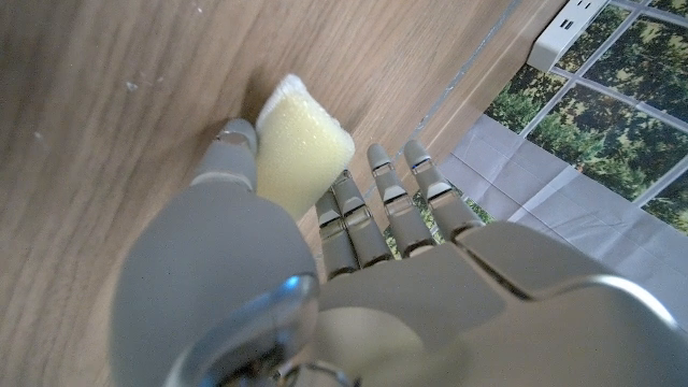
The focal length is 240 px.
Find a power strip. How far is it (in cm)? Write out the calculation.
Location: (564, 31)
Edges: (553, 20), (575, 38)
Size in pixels = sqrt((575 - 553)^2 + (38 - 20)^2) = 28 px
True size: about 4.7 cm
Distance from the camera = focal length * true size / size in pixels = 240 * 4.7 / 28 = 40.3 cm
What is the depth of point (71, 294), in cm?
13.4
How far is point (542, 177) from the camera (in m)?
0.47
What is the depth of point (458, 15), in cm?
21.6
